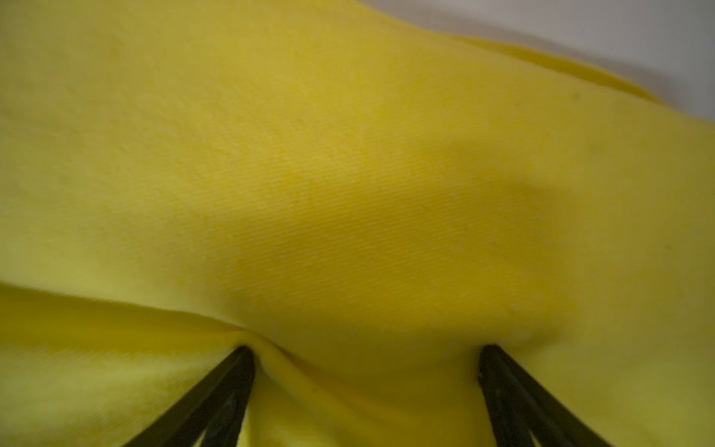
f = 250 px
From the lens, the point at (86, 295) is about 8.3 cm away.
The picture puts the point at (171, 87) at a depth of 7.6 cm.
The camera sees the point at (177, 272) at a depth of 8.4 cm.
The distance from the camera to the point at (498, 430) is 8.2 cm.
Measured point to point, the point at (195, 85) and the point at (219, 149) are 2.0 cm apart.
